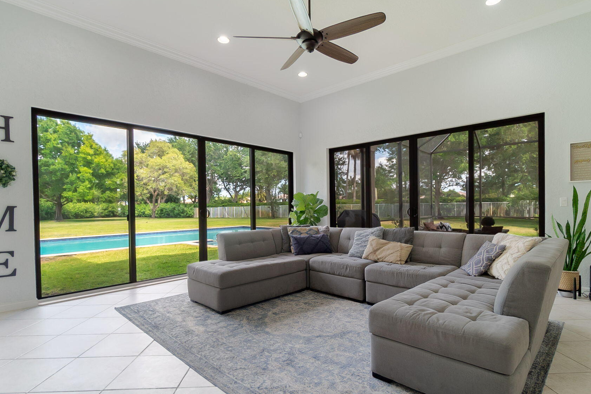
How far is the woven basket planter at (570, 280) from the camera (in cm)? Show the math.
Endpoints: (559, 281), (580, 281)
Real span ~ 25.2 cm
Span in pixels = 580 - 559 = 21 px
Focal length ~ 300 px
Distance from the camera = focal length * real span / span in pixels = 300 * 25.2 / 21 = 360.0 cm
